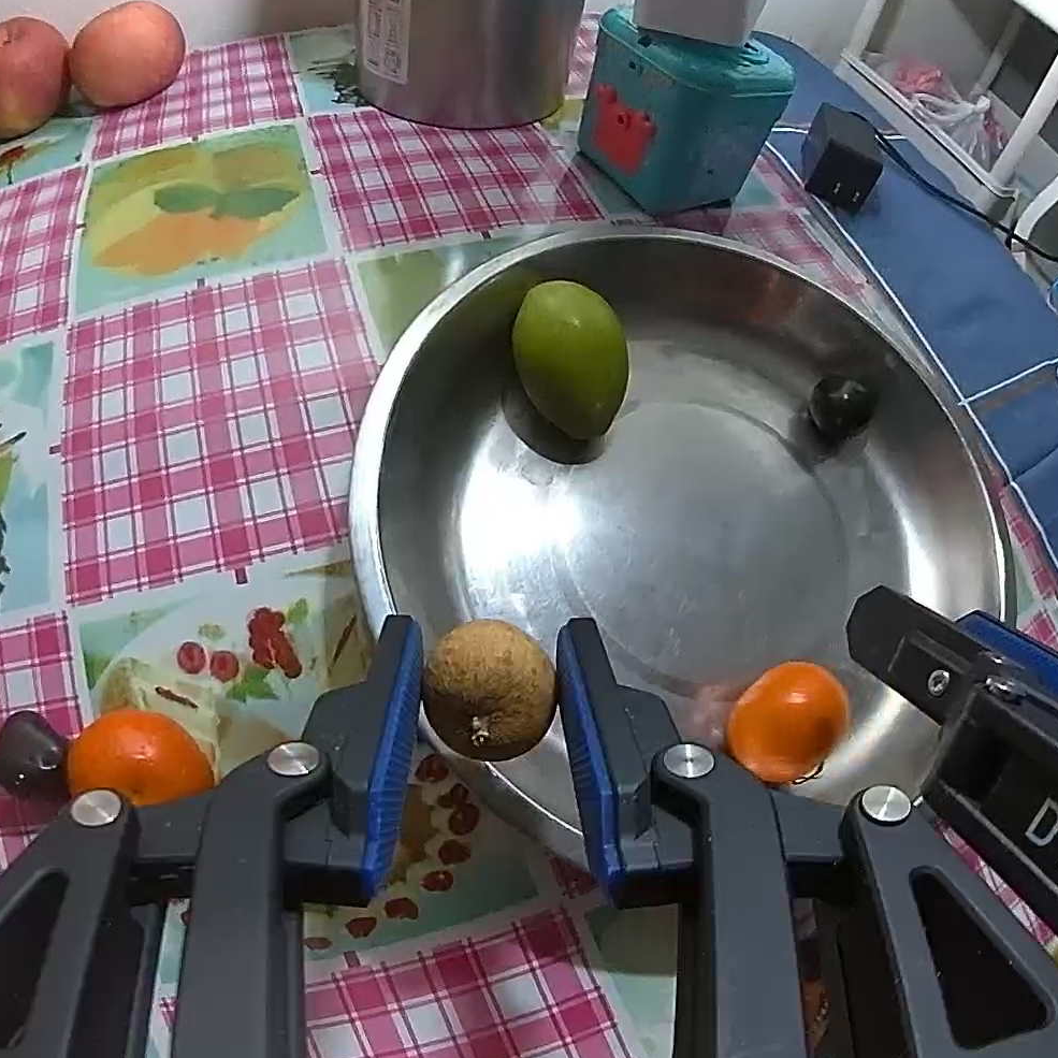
The tangerine at column 139, row 754 would vanish from the frame earliest under a pan in which direction, right or left?
Right.

If I want a cropped picture showing the green fruit at column 568, row 342 without the tangerine at column 139, row 754, should I cut from the left or right side?
Left.

Is it correct to say that the green fruit at column 568, row 342 sits nearer to the camera than the brown fruit at column 484, row 677?
No.

Would a student be correct in claiming the camera is closer to the green fruit at column 568, row 342 than to the brown fruit at column 484, row 677?
No.

